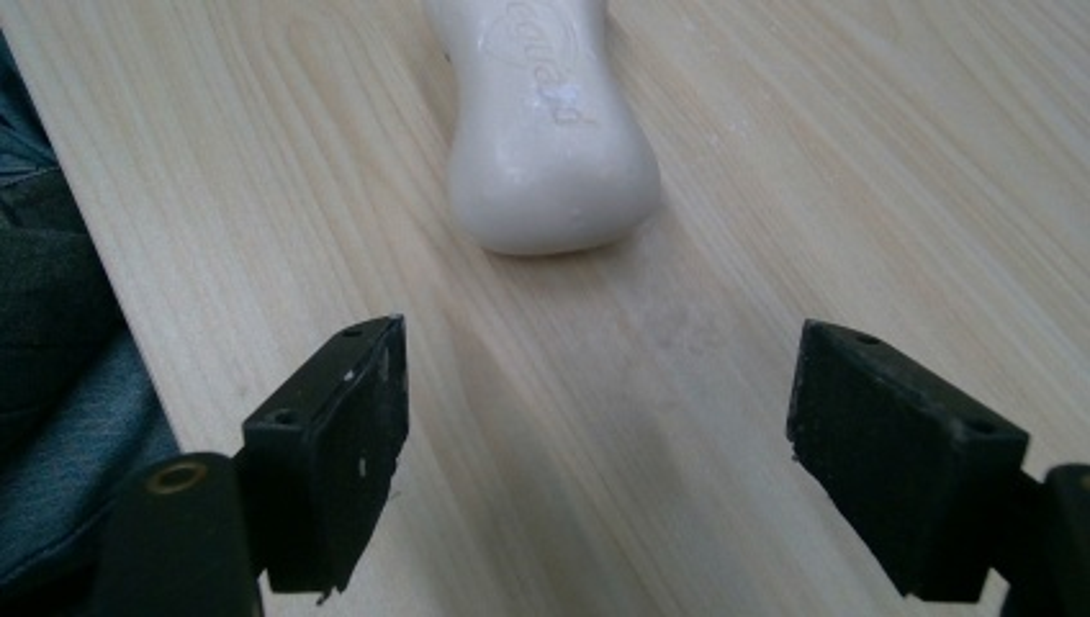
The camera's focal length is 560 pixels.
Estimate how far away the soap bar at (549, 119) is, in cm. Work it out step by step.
Real size ≈ 4.0 cm
Edge pixels: (457, 131), (628, 109)
Size in the image = √((628 - 457)² + (131 - 109)²) = 172 px
Distance from the camera = focal length × real size / size in the image = 560 × 4.0 / 172 = 13.0 cm
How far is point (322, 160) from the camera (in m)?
0.152
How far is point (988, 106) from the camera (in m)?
0.175
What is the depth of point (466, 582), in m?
0.124
